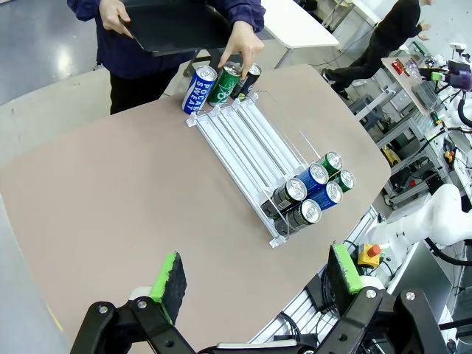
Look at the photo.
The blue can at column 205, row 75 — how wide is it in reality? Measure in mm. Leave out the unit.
50
